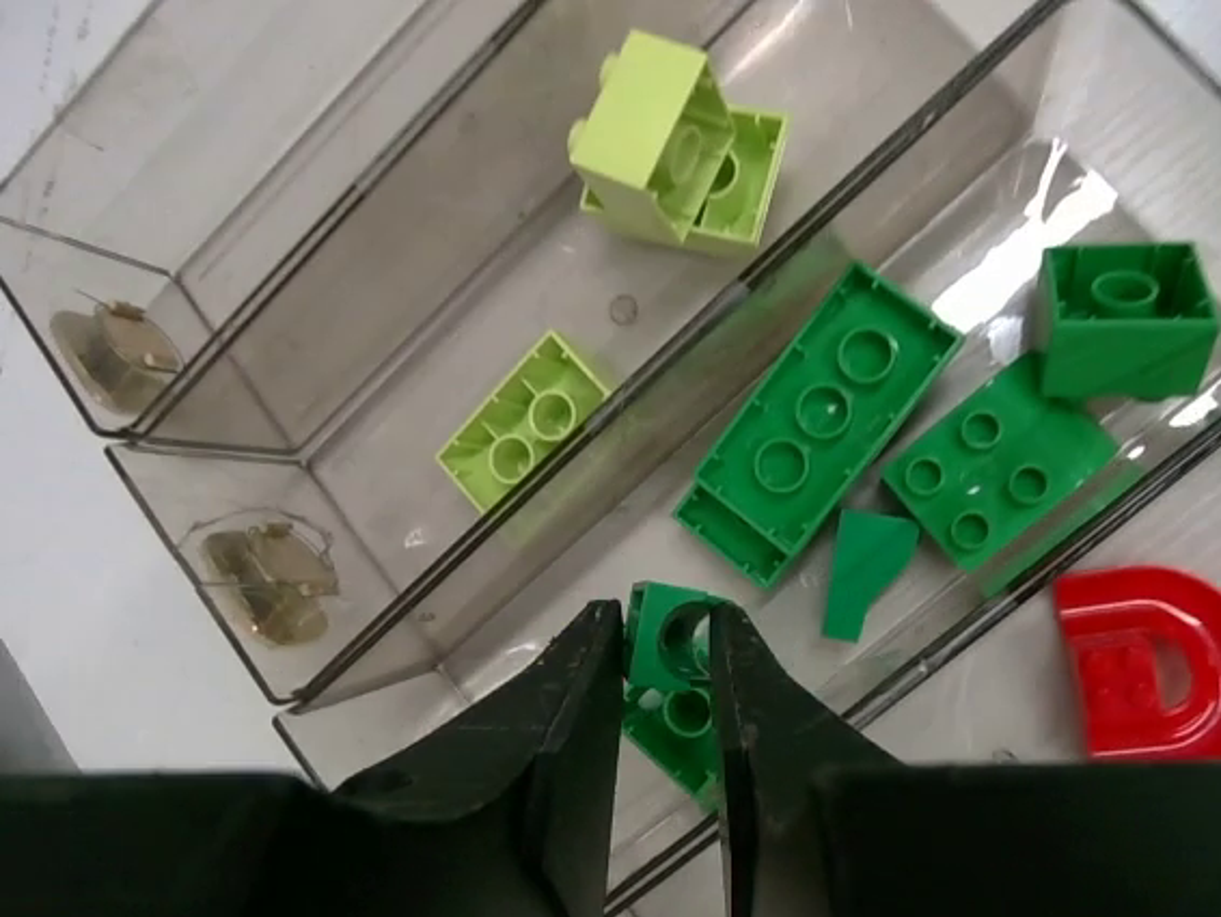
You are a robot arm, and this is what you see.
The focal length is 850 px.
physical length of the green brick near (x=866, y=357): 76mm
the green brick near (x=866, y=357) span across: 32mm
the green brick near (x=866, y=357) camera distance: 200mm
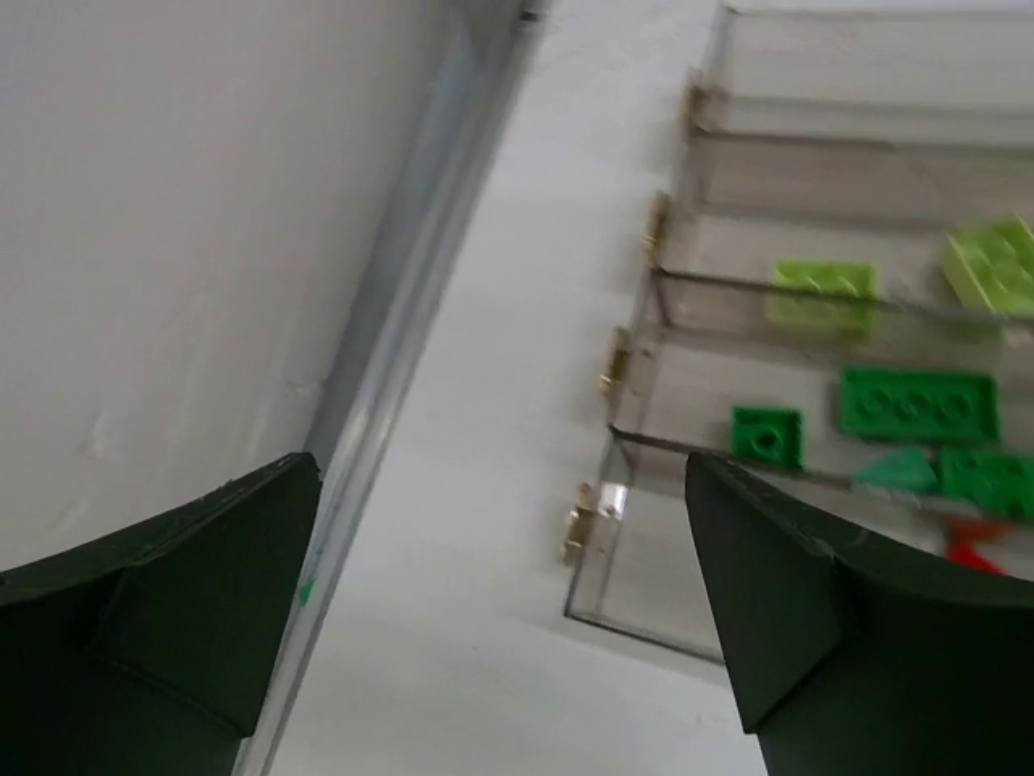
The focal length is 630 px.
the small green brick near (x=766, y=432) span across: 30mm
the small green brick near (x=766, y=432) camera distance: 292mm
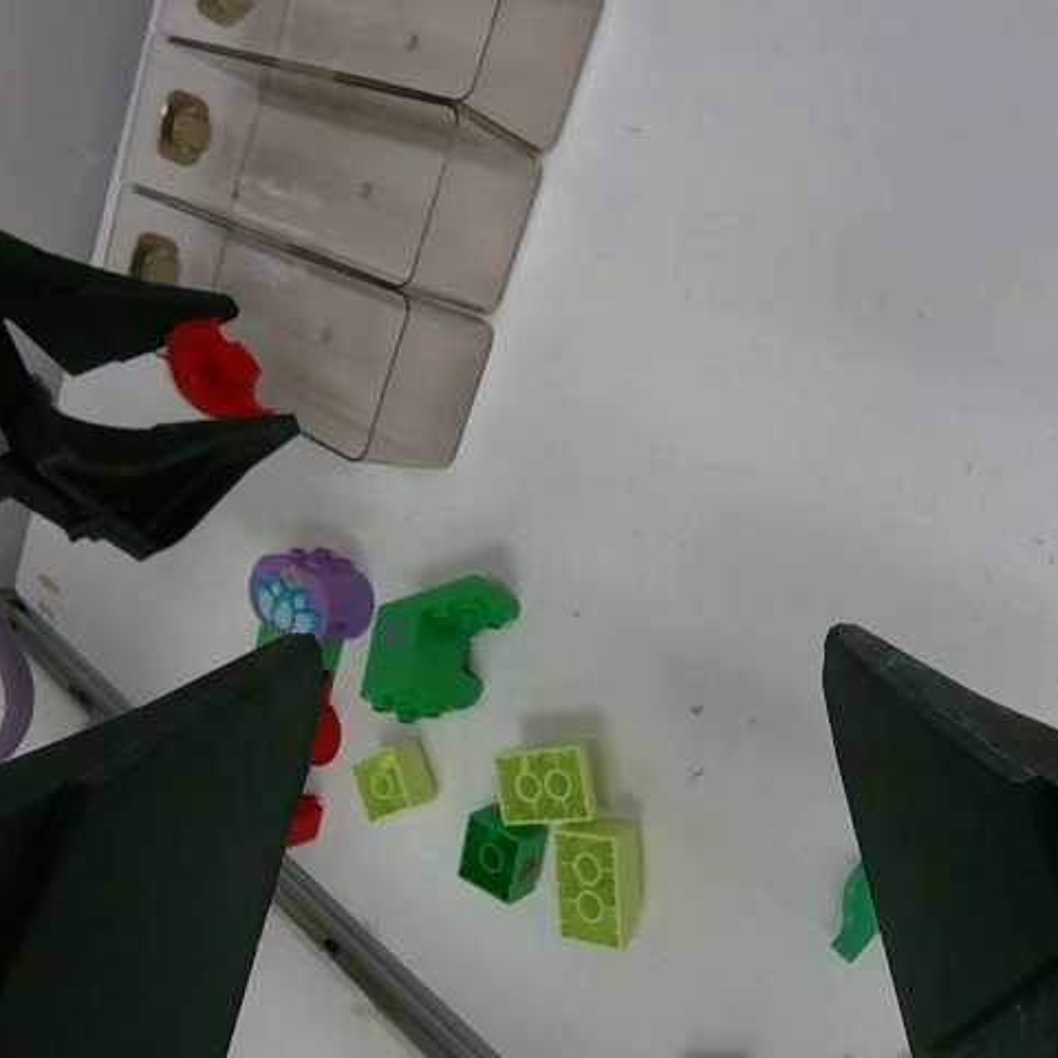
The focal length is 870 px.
the small green brick near (x=545, y=783) camera distance: 376mm
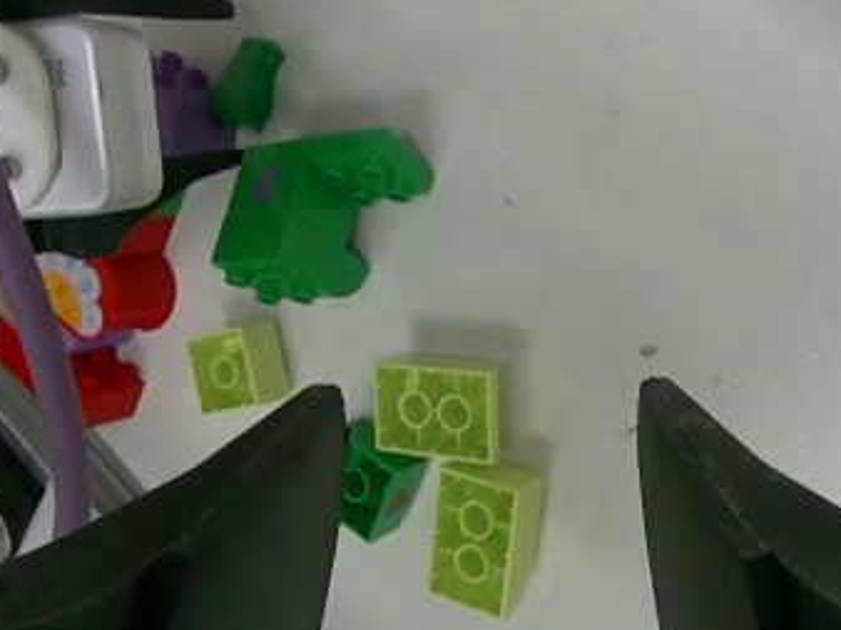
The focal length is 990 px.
the small green brick near (x=240, y=367) camera distance: 378mm
